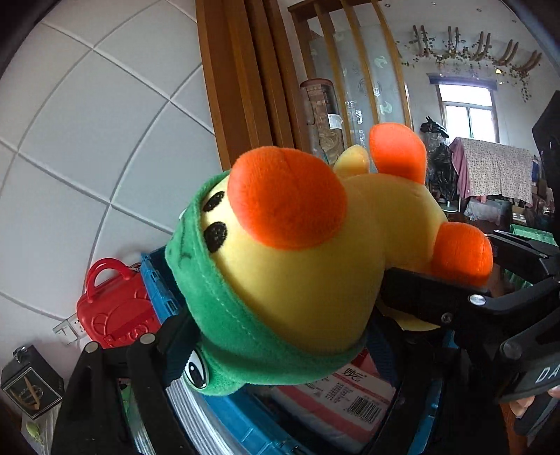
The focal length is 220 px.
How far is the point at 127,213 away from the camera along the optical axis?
0.567 meters

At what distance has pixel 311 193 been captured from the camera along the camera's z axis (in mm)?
65

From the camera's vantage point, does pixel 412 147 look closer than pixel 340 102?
Yes

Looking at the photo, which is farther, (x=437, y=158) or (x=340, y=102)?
(x=437, y=158)

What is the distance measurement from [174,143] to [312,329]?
785mm

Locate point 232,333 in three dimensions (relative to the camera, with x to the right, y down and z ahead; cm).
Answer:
(-1.6, 3.5, 7.0)

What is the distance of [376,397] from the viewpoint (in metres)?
0.147

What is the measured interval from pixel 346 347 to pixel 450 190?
390.1 cm

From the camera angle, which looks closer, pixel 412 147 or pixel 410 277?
pixel 410 277

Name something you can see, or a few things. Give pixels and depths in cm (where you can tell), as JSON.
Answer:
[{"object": "tiled wall", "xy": [88, 158]}, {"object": "small case", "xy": [116, 308], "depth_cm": 42.1}]

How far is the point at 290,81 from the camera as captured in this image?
831 millimetres

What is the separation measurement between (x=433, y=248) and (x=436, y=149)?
3.744 m

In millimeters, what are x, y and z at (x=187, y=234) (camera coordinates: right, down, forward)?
(-35, -1, 76)

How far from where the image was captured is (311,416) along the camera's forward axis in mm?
144

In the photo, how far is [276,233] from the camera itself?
6.5cm

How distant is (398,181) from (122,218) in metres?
0.724

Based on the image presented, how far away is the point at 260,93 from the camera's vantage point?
717 millimetres

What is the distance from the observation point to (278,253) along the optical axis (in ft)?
0.223
